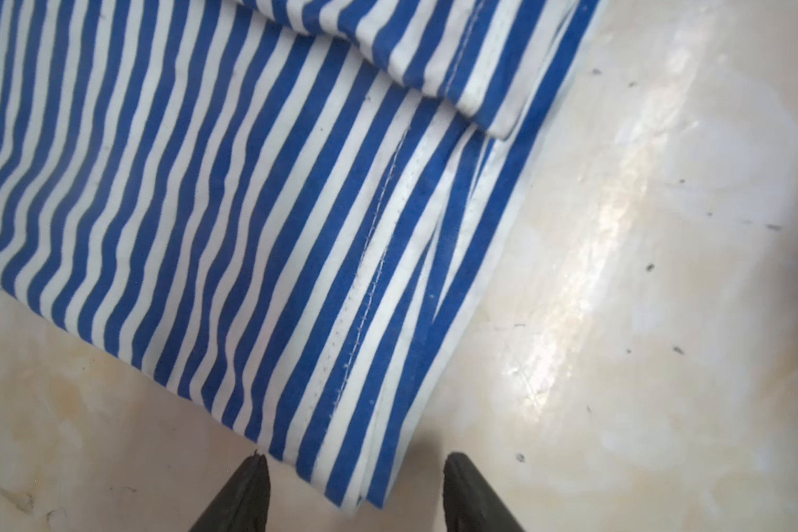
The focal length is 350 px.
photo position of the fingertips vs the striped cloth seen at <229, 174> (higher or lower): lower
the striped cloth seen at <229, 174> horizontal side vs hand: left
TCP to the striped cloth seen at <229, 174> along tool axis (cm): 4.5
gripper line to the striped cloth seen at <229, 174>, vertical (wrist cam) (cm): up: 6.7
